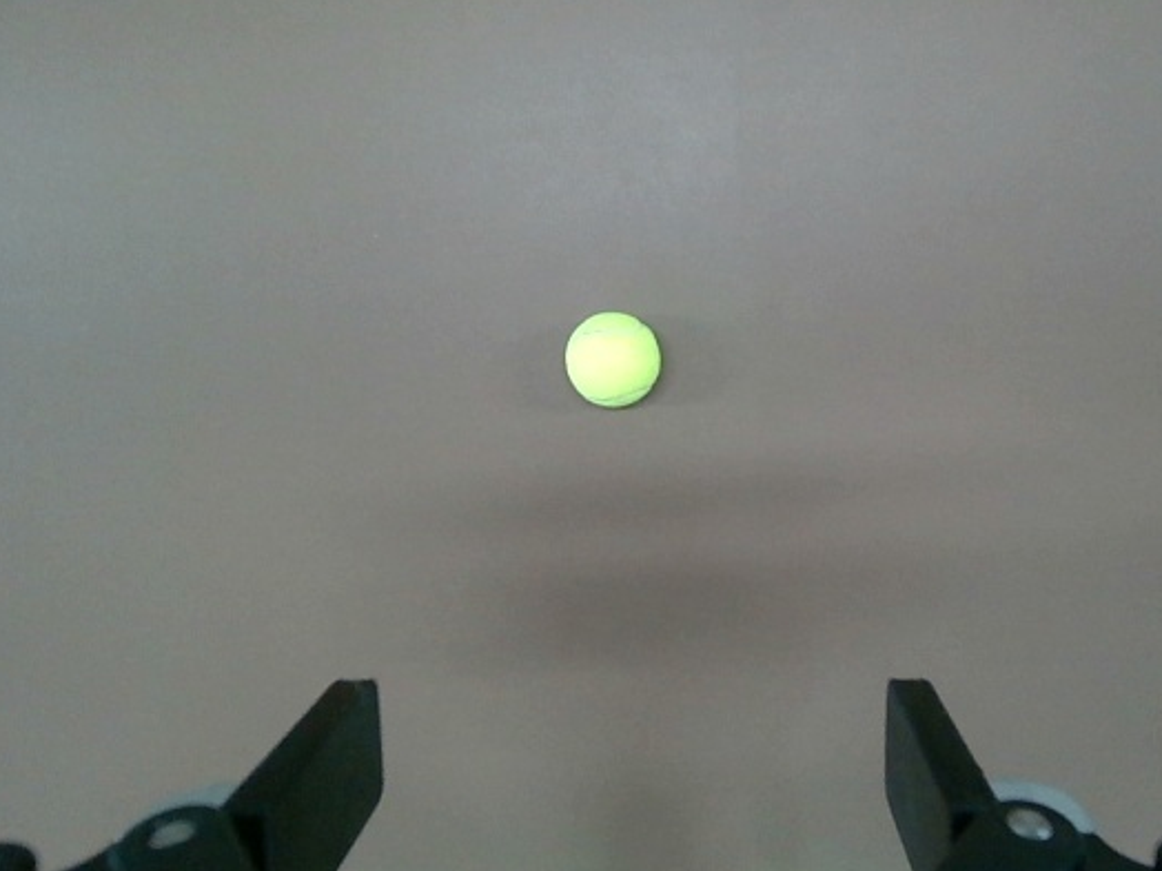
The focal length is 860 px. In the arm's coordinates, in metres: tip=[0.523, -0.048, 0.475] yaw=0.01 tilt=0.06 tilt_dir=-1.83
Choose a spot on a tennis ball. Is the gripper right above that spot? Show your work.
Tennis ball: at (613, 360)
Where the gripper would land: (687, 358)
Offset right in the picture ≈ -0.050 m
Offset up in the picture ≈ 0.004 m
Picture right, in the arm's axes = (cos(yaw), sin(yaw)) = (cos(0.01), sin(0.01)) = (1.000, 0.010)
Picture up, in the arm's axes = (-sin(yaw), cos(yaw)) = (-0.010, 1.000)
Move = offset right * picture right + offset up * picture up = -0.050 * (1.000, 0.010) + 0.004 * (-0.010, 1.000) = (-0.050, 0.004) m
New position = tip + move = (0.523, -0.048) + (-0.050, 0.004) = (0.473, -0.044) m
Length of the move = sqrt((-0.050)^2 + 0.004^2) = 0.050 m
Lined up (within 0.02 m)? 0.050 >= 0.02, so no
